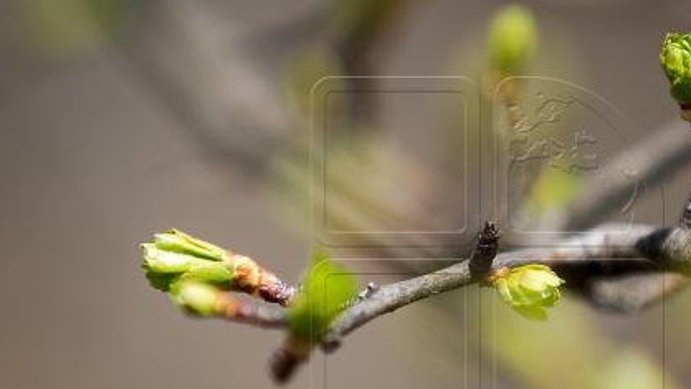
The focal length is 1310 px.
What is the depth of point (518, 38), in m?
0.217
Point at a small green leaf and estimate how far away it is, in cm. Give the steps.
Pixel: (319, 298)
Opposite edges: (301, 338), (336, 262)
Span in the image = √((336 - 301)² + (338 - 262)²) = 84 px
Real span ≈ 1.0 cm
Depth = focal length × real span / span in the image = 1310 × 1.0 / 84 = 15.6 cm
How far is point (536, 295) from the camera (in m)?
0.161
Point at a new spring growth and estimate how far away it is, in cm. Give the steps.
Pixel: (207, 267)
Opposite edges: (141, 249), (291, 288)
Span in the image = √((291 - 141)² + (288 - 249)²) = 155 px
Real span ≈ 2.1 cm
Depth = focal length × real span / span in the image = 1310 × 2.1 / 155 = 17.7 cm
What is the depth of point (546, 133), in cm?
19.8
